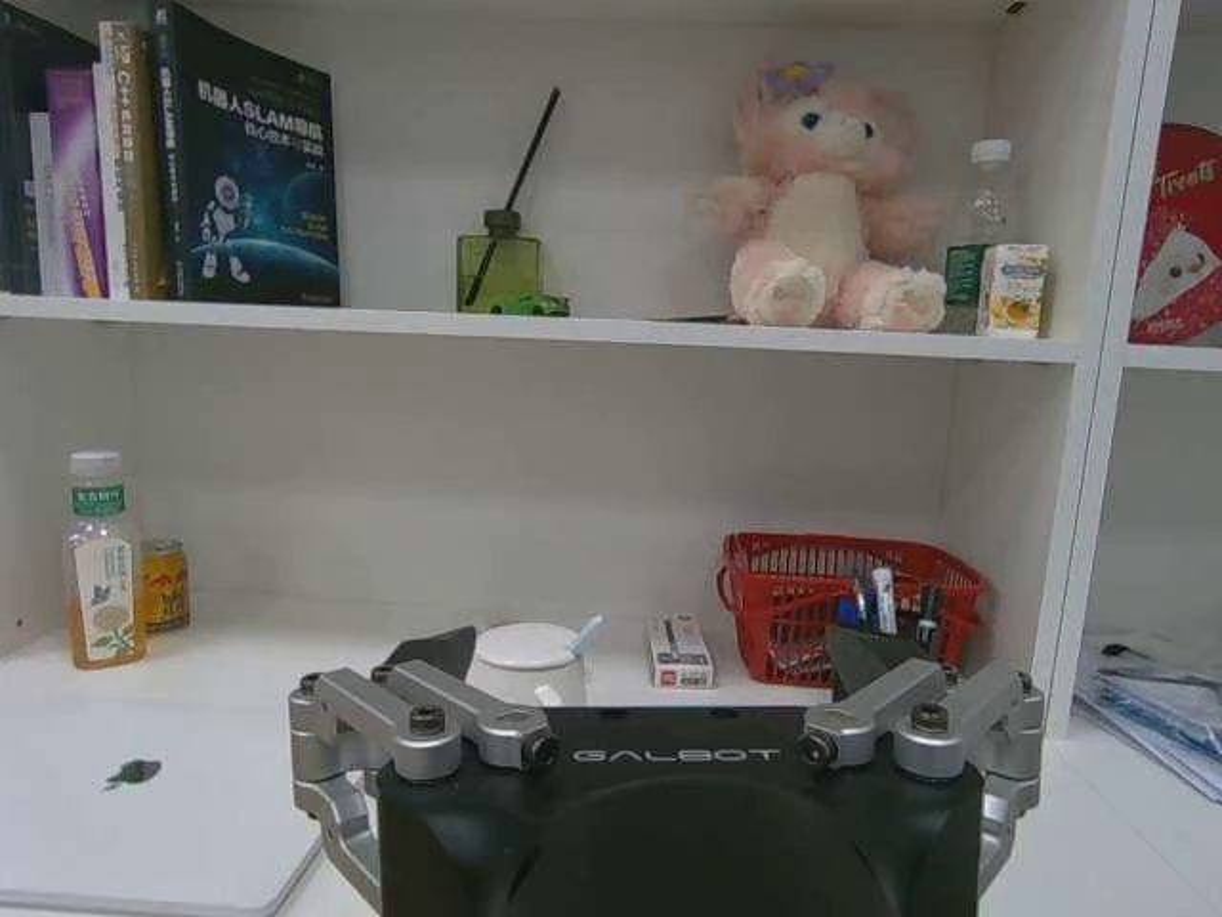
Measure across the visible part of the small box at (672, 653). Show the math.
Physical size ≈ 5.7 cm
Edges: (652, 655), (707, 650)
Apparent size = √((707 - 652)² + (655 - 650)²) = 55 px
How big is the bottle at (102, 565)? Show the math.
Physical size ≈ 20.4 cm
Edges: (94, 450), (109, 666)
Apparent size = √((109 - 94)² + (666 - 450)²) = 217 px
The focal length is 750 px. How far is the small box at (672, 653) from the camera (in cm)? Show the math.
Depth = focal length · physical size / apparent size = 750 · 5.7 / 55 = 77.7 cm
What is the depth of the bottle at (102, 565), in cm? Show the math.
Depth = focal length · physical size / apparent size = 750 · 20.4 / 217 = 70.5 cm
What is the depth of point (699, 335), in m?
0.43
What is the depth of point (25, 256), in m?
0.70
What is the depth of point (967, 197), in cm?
69.5
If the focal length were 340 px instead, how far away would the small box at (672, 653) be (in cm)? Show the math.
Depth = focal length · physical size / apparent size = 340 · 5.7 / 55 = 35.2 cm
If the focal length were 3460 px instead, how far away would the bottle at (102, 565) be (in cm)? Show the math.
Depth = focal length · physical size / apparent size = 3460 · 20.4 / 217 = 325.3 cm
